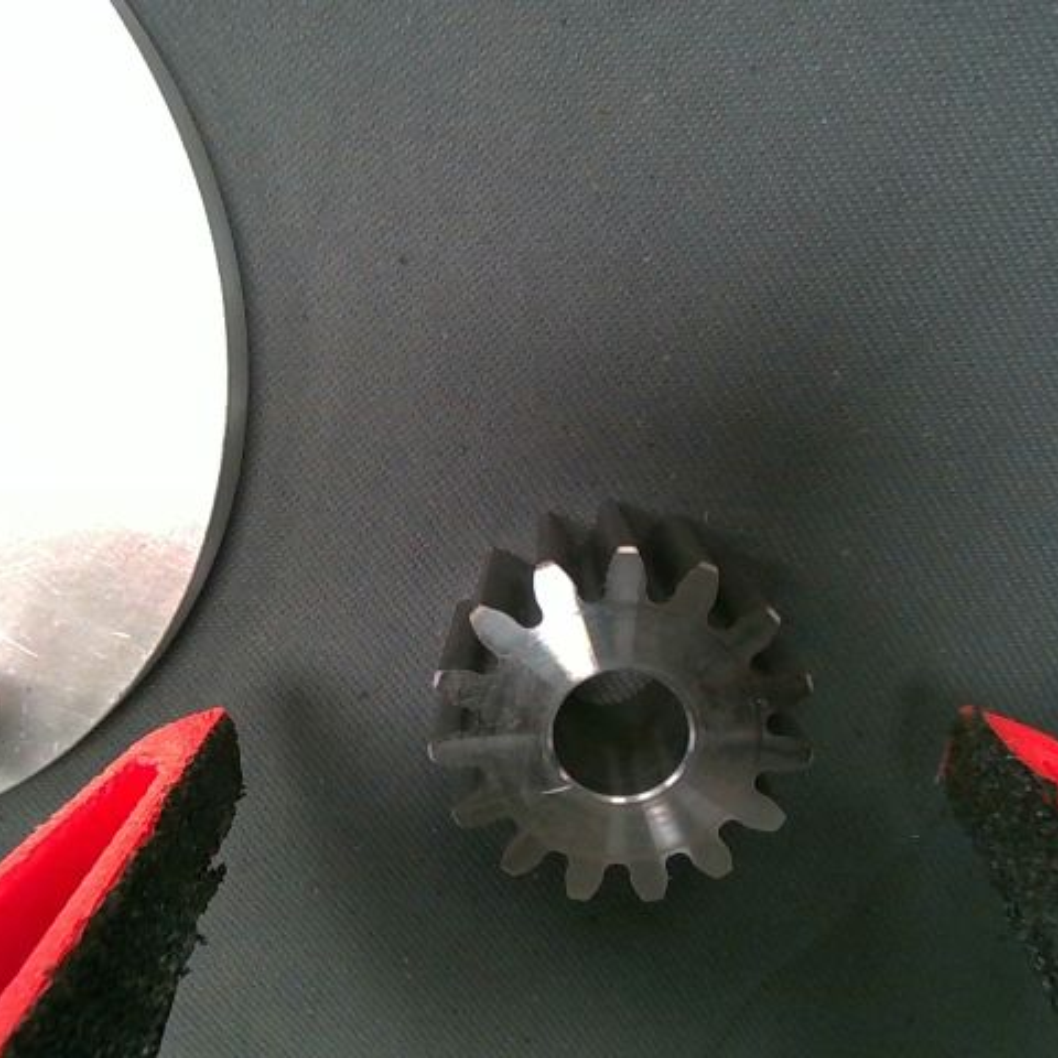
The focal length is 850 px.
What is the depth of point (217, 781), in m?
0.090
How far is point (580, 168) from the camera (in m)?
0.102
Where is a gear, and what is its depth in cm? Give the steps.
Location: (613, 699)
Edges: (486, 581), (721, 825)
Apparent size = √((721 - 486)² + (825 - 581)²) = 339 px
True size ≈ 3.7 cm
Distance from the camera = focal length × true size / apparent size = 850 × 3.7 / 339 = 9.3 cm
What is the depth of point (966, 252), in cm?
10.3
